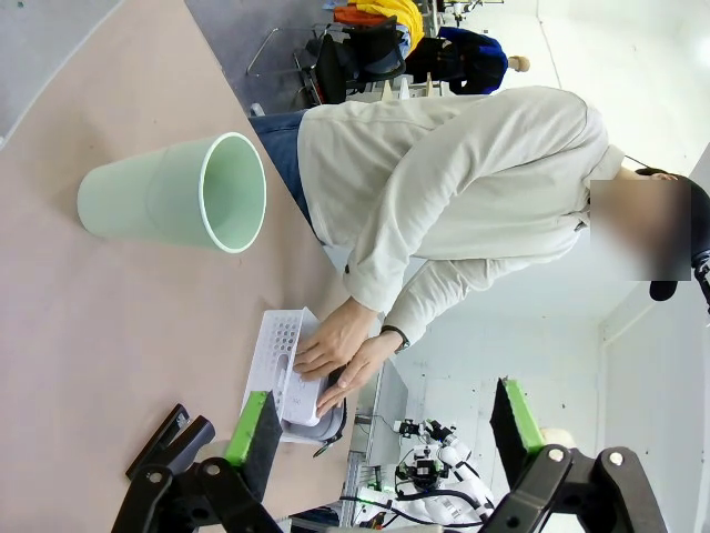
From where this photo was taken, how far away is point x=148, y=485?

3.3in

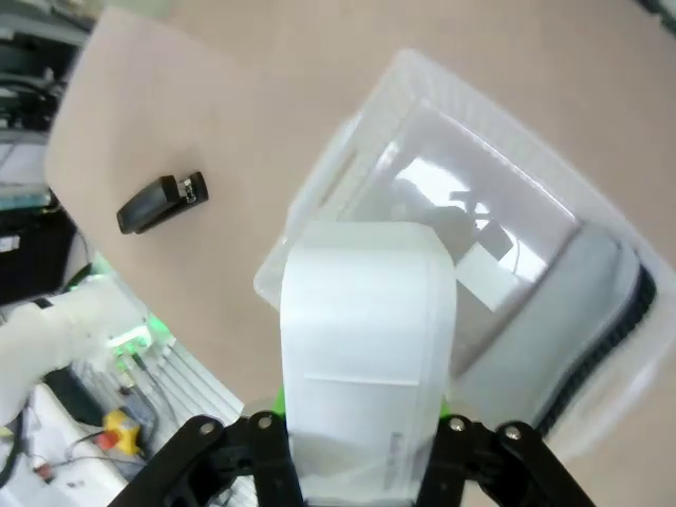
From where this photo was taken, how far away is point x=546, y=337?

10.8in

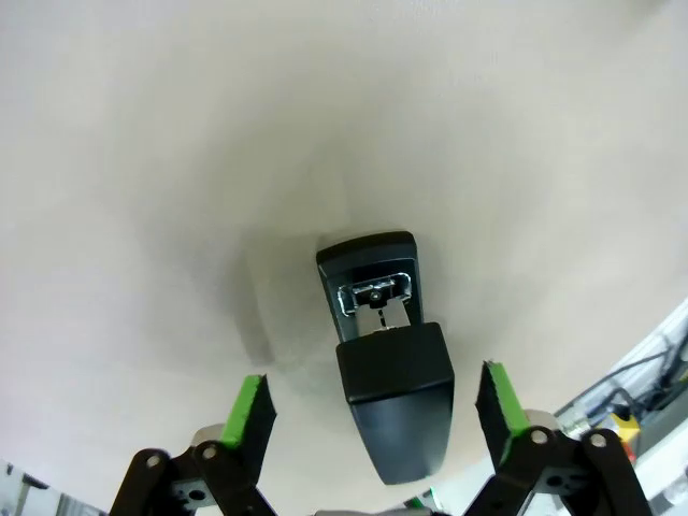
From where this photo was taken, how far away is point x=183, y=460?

3.7in

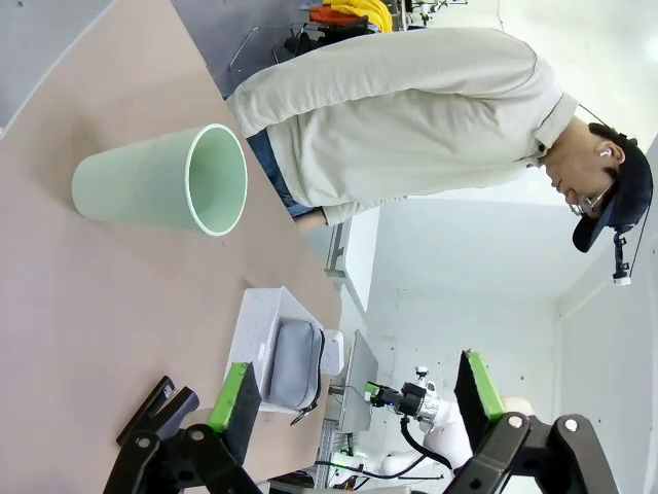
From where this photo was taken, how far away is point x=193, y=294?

19.9in

